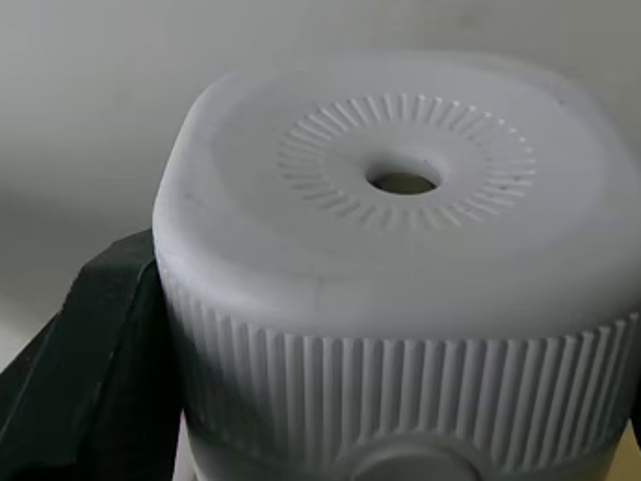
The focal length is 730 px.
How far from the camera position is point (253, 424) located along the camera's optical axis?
7.6 cm

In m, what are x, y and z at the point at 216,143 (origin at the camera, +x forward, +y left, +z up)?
(0.086, 0.012, 0.012)

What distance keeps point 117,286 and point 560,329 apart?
0.147 ft

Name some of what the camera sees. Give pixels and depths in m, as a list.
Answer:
- mosquito repellent heater (411, 273): 0.067 m

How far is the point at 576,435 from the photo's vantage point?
3.03 inches

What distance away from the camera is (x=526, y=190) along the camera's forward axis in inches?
3.11

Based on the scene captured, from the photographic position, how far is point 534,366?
0.227 ft

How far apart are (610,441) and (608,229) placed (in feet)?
0.082

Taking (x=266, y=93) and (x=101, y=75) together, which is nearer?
(x=266, y=93)

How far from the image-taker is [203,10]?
0.235 m

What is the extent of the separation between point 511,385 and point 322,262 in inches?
0.85

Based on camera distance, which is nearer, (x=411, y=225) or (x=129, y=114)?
(x=411, y=225)

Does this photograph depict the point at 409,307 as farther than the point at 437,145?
No

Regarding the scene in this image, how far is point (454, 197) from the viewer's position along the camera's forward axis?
80 millimetres

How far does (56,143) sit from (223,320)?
223 millimetres

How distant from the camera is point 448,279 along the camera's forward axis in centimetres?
6.7

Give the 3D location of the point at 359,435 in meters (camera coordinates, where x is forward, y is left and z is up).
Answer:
(0.074, -0.004, -0.019)

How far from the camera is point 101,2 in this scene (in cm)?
23.0
